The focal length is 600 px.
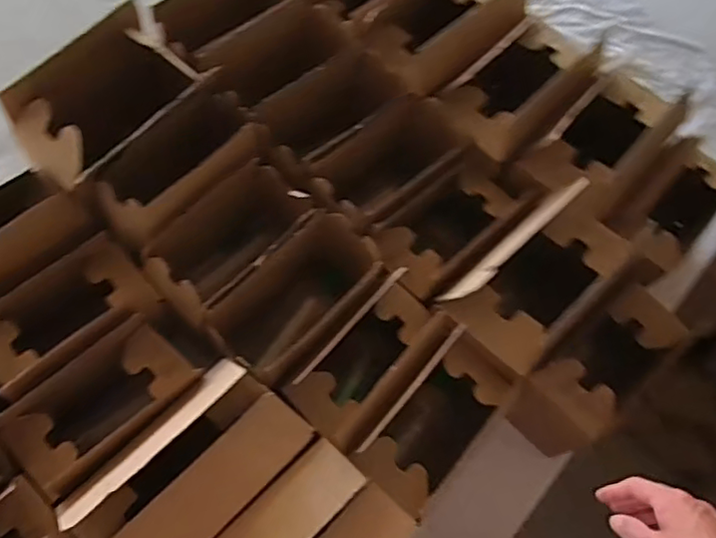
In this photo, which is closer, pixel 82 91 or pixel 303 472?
pixel 303 472

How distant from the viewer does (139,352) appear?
65.3cm

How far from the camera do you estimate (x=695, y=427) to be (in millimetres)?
1389

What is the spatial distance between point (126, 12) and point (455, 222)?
0.546 meters

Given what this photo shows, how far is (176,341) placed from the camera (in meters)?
0.792

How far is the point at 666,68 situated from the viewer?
113.6 cm

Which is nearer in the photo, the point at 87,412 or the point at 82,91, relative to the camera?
the point at 87,412

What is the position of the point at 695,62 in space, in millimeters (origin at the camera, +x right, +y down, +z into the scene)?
(593, -364, 1149)

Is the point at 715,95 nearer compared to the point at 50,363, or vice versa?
the point at 50,363

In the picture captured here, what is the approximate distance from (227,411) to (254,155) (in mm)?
318

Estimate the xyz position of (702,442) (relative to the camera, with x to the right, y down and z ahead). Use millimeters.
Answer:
(757, 388, 1400)

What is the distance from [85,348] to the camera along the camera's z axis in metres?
0.620

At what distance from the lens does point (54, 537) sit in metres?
0.533

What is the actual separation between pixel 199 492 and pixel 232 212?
1.097 ft

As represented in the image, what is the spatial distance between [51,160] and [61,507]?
16.03 inches

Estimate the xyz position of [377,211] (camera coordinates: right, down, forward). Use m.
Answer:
(0.020, -0.067, 0.705)

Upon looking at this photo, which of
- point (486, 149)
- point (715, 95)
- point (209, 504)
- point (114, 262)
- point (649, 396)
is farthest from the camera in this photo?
point (649, 396)

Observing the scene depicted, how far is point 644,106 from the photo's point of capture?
88.1cm

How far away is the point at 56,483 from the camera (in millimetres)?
567

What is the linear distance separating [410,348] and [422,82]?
37.5 centimetres

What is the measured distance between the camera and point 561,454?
81.1 cm

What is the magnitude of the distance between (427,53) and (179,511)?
0.636m

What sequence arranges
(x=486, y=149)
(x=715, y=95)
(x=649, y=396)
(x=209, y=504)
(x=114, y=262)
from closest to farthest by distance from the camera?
1. (x=209, y=504)
2. (x=114, y=262)
3. (x=486, y=149)
4. (x=715, y=95)
5. (x=649, y=396)
